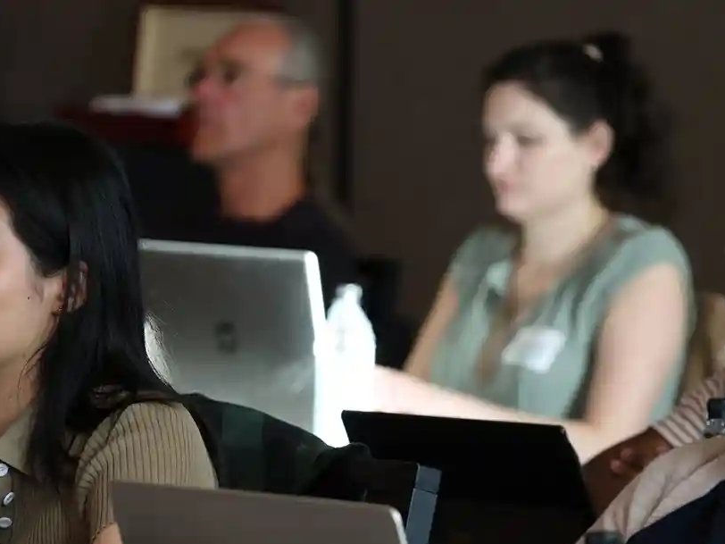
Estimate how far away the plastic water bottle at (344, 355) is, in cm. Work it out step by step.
Endpoints: (353, 283), (346, 444)
True size: about 26.3 cm
Apparent size = sqrt((353 - 346)^2 + (444 - 283)^2) = 161 px
Focal length: about 4540 px
Distance from the camera = focal length * true size / apparent size = 4540 * 26.3 / 161 = 741.6 cm
